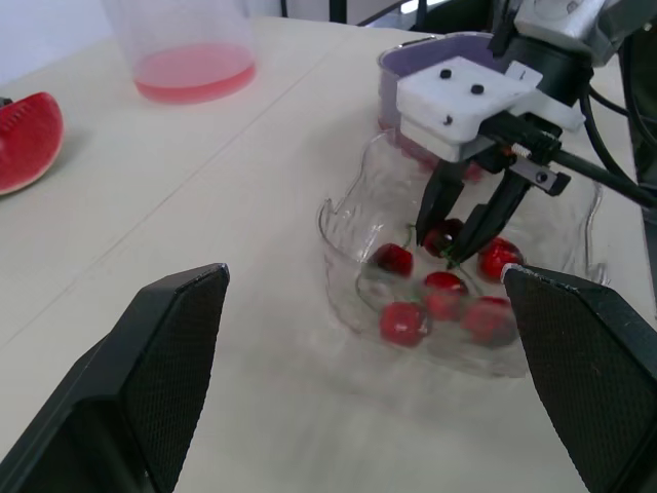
Prompt: The spot at column 584, row 382 is how far from the camera? [mm] Return JSON.
Response: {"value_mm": 70}

Prompt: Which one is more in the foreground, the spot at column 517, row 276 or the spot at column 463, row 386? Return JSON.
Response: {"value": "spot at column 517, row 276"}

Prompt: Determine whether the spot at column 18, row 128 or the spot at column 487, row 74 is closer to the camera. Return JSON.
Response: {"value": "spot at column 487, row 74"}

Prompt: At what distance from the camera does the spot at column 290, row 346 appear? [mm] Return JSON.
Response: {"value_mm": 248}

